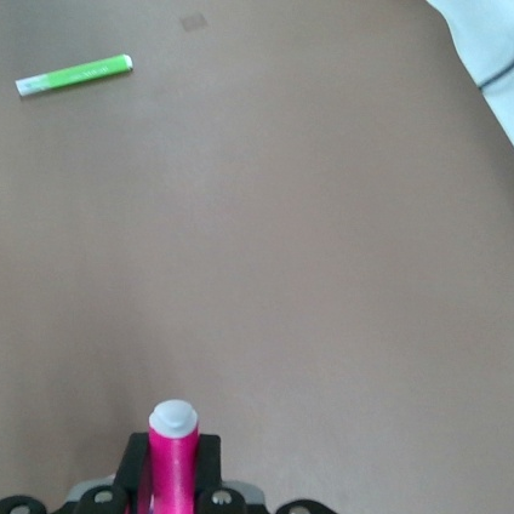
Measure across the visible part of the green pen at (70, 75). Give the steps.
Physical size ≈ 13.5 cm
Edge pixels: (17, 88), (131, 61)
Size in the image = √((131 - 17)² + (88 - 61)²) = 117 px
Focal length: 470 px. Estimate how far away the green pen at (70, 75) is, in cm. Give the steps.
Distance from the camera = focal length · physical size / size in the image = 470 · 13.5 / 117 = 54.2 cm
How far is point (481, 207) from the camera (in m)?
0.480
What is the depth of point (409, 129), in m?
0.515
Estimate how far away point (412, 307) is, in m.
0.443
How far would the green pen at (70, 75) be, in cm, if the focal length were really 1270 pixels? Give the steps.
Distance from the camera = focal length · physical size / size in the image = 1270 · 13.5 / 117 = 146.5 cm
